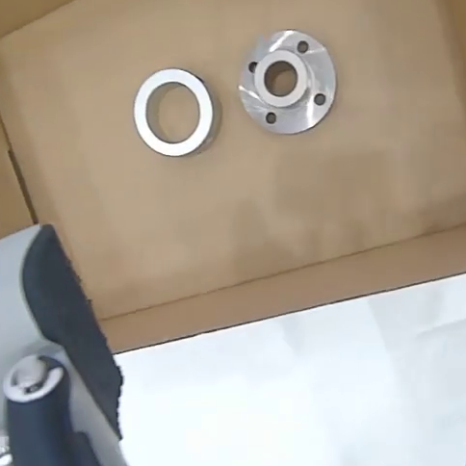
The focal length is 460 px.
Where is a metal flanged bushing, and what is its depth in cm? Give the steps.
Pixel: (290, 55)
Opposite edges: (287, 30), (287, 133)
Size in the image = 133 - 30 = 103 px
Actual size ≈ 5.6 cm
Distance from the camera = focal length × actual size / size in the image = 460 × 5.6 / 103 = 25.0 cm
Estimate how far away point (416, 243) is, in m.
0.26
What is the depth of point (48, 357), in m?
0.08
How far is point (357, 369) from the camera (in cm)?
29.2
